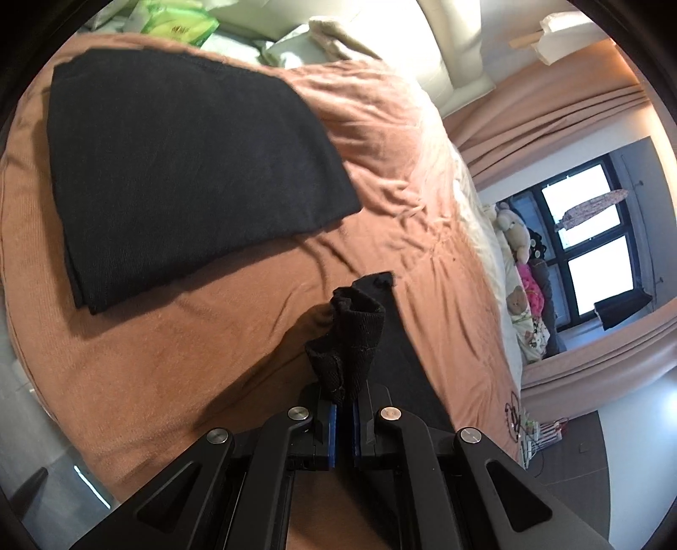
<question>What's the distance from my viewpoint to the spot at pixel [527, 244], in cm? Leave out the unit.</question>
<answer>135.1</answer>
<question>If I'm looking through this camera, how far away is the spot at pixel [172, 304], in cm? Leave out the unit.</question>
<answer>14.1</answer>
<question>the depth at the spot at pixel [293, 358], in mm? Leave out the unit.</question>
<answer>193</answer>
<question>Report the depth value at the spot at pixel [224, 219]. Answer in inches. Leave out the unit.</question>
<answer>6.0</answer>
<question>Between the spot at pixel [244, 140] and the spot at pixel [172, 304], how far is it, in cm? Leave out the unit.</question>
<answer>14.1</answer>
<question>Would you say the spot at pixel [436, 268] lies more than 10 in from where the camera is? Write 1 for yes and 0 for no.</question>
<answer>1</answer>
